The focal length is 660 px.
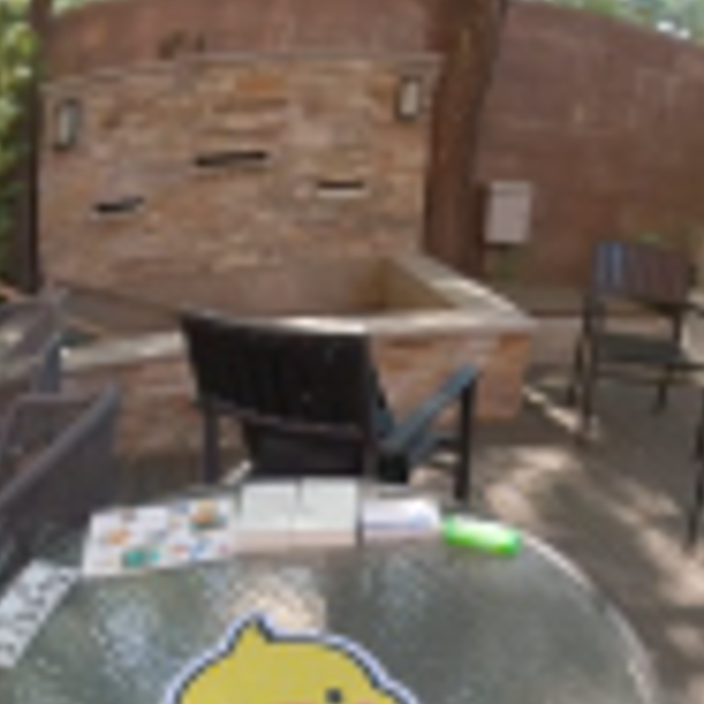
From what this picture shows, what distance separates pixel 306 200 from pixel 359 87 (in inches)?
32.54

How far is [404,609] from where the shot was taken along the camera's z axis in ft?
2.212

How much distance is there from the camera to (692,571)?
183.3cm

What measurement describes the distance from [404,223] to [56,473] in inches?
146.41

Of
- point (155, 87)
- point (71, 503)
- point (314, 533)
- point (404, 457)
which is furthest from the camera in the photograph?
point (155, 87)

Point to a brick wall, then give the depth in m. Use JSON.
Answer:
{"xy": [253, 155], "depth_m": 4.150}

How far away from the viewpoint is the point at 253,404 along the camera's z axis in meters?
1.456

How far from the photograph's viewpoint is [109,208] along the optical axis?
4033 mm

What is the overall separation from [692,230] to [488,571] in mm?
5257

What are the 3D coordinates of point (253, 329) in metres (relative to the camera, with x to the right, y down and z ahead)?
(-0.200, -0.053, 1.341)

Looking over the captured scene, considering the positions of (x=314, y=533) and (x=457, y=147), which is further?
(x=457, y=147)

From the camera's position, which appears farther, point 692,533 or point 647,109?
point 647,109

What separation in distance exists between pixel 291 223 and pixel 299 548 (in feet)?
12.239

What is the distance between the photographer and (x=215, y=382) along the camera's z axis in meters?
1.481

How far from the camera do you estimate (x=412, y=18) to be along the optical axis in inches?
163.88

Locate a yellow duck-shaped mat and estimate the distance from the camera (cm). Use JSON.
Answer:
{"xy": [268, 700], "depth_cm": 55.2}

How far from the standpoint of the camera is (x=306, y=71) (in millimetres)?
4035

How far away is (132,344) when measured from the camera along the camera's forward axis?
2654 millimetres

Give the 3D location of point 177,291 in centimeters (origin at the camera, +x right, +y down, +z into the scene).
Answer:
(-116.5, -45.1, 430.5)
